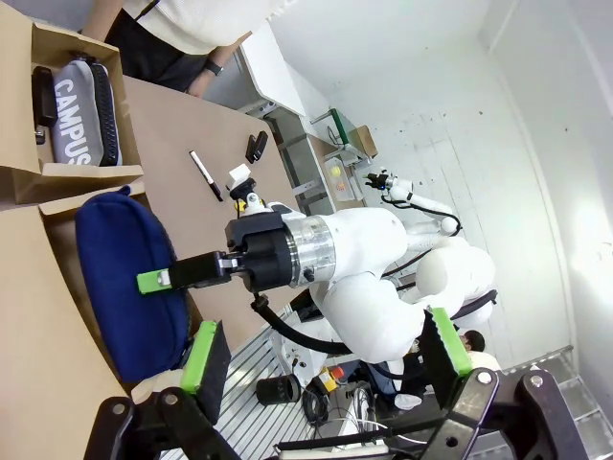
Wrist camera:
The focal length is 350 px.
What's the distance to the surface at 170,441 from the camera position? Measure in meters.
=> 0.084 m
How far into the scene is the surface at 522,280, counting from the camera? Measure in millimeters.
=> 3028 mm
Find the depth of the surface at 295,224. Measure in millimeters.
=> 418 mm
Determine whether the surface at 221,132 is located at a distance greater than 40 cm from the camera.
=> yep
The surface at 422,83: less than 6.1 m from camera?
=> yep
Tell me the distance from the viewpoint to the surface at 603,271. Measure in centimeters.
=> 206.1 cm
